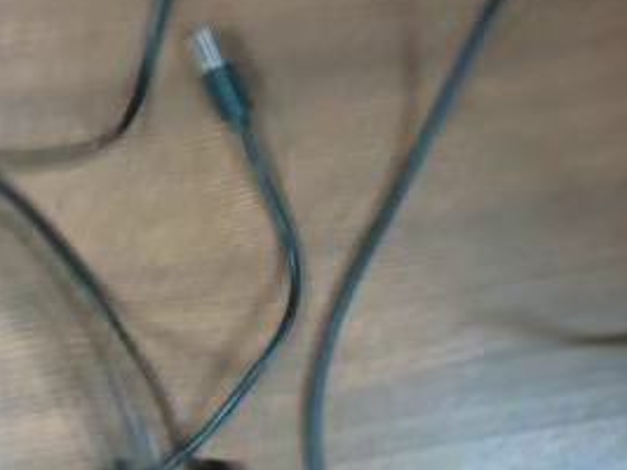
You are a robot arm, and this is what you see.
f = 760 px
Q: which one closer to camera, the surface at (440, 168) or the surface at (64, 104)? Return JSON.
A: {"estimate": "surface at (64, 104)"}
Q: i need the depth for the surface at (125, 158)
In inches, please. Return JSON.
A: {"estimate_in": 9.3}
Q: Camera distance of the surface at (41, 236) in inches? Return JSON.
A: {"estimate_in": 9.1}
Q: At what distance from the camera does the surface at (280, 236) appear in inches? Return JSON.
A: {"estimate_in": 9.9}
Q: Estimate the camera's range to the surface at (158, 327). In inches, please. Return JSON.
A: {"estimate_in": 9.6}
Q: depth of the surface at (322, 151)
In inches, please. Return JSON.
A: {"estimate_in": 9.9}
